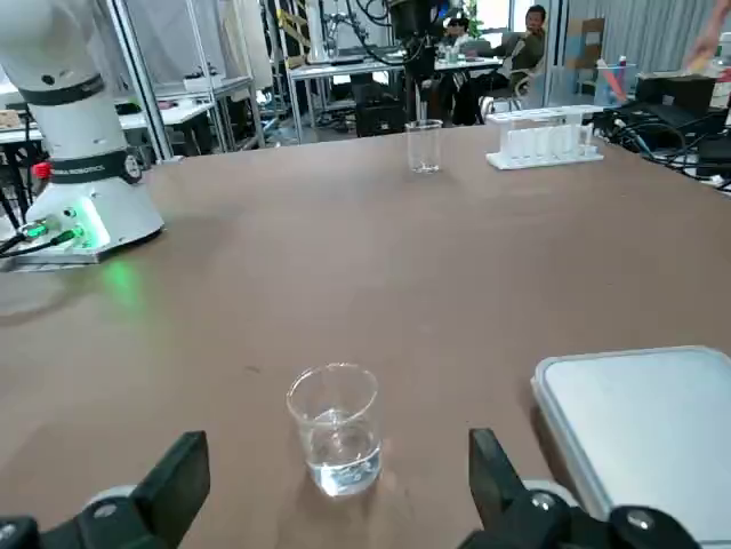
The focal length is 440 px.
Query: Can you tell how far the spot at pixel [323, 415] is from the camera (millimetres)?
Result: Somewhere near 318mm.
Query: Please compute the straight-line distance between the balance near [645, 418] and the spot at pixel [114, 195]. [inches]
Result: roughly 28.7in
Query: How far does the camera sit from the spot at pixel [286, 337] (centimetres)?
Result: Its depth is about 46.4cm.
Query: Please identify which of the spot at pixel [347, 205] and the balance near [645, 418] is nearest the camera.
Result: The closer one is the balance near [645, 418].
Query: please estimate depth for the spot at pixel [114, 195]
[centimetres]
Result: That's 68.1cm.
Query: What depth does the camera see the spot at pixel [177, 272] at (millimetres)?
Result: Roughly 624mm from the viewpoint.
